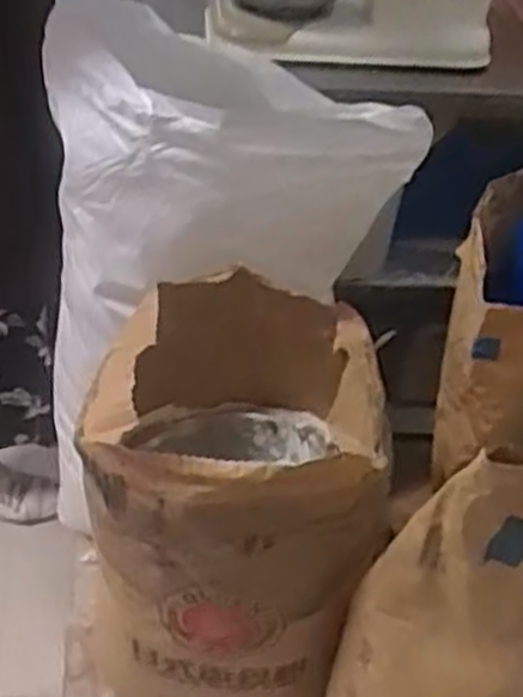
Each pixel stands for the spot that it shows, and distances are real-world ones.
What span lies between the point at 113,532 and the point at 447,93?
0.77m

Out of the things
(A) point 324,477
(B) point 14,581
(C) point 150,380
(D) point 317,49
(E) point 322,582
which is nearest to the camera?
(A) point 324,477

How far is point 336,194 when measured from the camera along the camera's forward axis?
1100mm

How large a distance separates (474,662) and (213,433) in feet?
1.48

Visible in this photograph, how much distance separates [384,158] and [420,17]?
33.8 cm

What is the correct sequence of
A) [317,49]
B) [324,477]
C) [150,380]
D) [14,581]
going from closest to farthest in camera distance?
[324,477] → [150,380] → [317,49] → [14,581]

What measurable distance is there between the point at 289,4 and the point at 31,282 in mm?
537

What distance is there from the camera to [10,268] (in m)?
1.33

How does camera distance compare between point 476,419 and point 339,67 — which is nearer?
point 476,419

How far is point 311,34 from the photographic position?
1326 mm

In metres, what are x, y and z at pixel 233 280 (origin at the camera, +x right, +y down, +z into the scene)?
(-0.031, -0.076, 1.060)

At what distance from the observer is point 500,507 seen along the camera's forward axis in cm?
72.8

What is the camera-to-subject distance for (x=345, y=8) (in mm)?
1350

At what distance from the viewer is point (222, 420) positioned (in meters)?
1.20

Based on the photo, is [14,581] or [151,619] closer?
[151,619]

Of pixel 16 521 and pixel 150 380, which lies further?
pixel 16 521

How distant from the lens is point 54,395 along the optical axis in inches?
58.23

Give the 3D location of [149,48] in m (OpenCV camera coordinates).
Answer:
(-0.140, -0.372, 1.164)

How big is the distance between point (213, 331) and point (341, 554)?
0.964ft

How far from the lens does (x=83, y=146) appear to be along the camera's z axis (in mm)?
1070

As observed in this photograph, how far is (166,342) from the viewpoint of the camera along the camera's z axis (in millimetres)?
1110

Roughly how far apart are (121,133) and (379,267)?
25.61 inches

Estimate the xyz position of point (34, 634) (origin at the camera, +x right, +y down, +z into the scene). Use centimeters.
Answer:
(-36.8, 46.3, 151.0)
